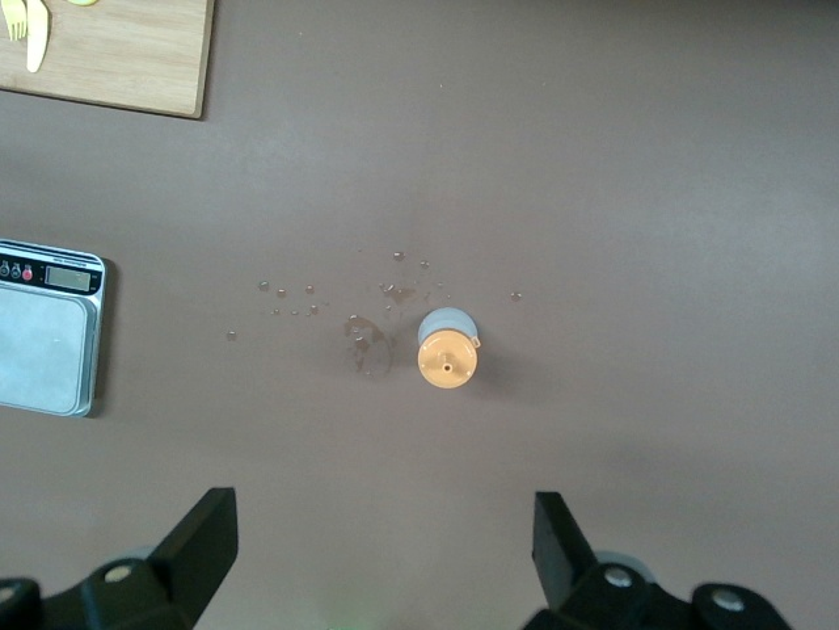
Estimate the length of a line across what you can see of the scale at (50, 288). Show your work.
Actual size ≈ 19.8 cm
Edges: (37, 411), (54, 248)
Size in the image = √((54 - 37)² + (411 - 248)²) = 164 px
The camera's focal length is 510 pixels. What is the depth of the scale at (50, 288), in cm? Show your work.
Distance from the camera = focal length · actual size / size in the image = 510 · 19.8 / 164 = 61.6 cm
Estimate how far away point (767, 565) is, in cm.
62.0
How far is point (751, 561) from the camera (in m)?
0.62
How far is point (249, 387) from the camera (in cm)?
63.1
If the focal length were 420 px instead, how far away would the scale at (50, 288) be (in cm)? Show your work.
Distance from the camera = focal length · actual size / size in the image = 420 · 19.8 / 164 = 50.7 cm
